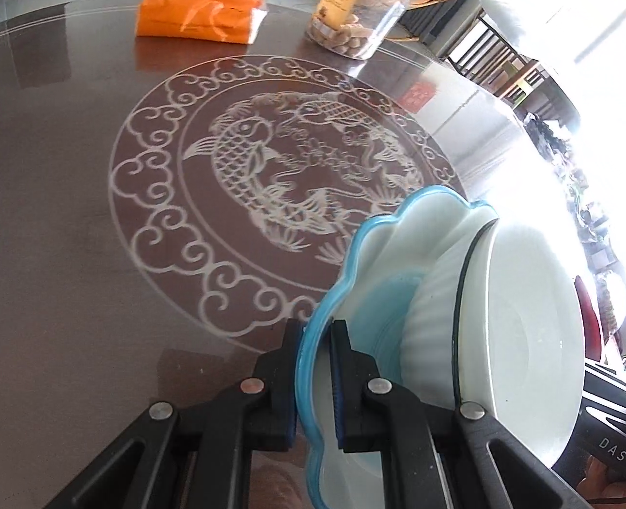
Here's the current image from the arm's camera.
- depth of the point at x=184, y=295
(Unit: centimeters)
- Approximately 17.0 centimeters.
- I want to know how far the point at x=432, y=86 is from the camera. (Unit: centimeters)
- It's 43.1 centimeters away.
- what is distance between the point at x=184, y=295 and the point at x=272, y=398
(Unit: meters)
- My estimate is 0.116 meters.
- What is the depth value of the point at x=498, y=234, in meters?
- 0.103 meters or so.
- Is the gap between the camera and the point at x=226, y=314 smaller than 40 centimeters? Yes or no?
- Yes
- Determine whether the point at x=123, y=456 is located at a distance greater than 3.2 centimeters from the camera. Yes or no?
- Yes
